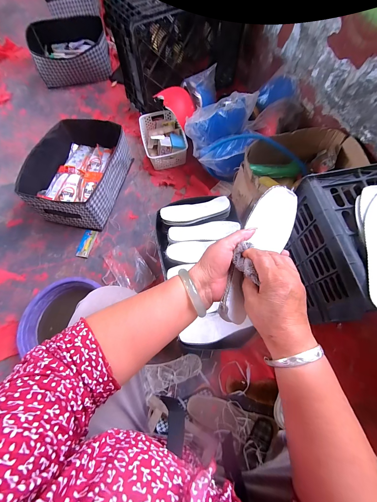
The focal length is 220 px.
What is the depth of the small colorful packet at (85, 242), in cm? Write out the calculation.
Edge pixels: (92, 230), (80, 257)
True size ≈ 12.3 cm
Size in the image = √((92 - 80)² + (257 - 230)²) = 30 px
Distance from the camera = focal length · true size / size in the image = 220 · 12.3 / 30 = 90.2 cm
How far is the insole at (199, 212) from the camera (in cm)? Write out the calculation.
Edge pixels: (161, 218), (230, 206)
True size ≈ 23.9 cm
Size in the image = √((230 - 161)² + (218 - 206)²) = 70 px
Distance from the camera = focal length · true size / size in the image = 220 · 23.9 / 70 = 75.1 cm
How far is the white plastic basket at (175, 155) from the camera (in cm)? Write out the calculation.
Edge pixels: (158, 111), (171, 168)
True size ≈ 28.5 cm
Size in the image = √((171 - 158)² + (168 - 111)²) = 58 px
Distance from the camera = focal length · true size / size in the image = 220 · 28.5 / 58 = 108.1 cm
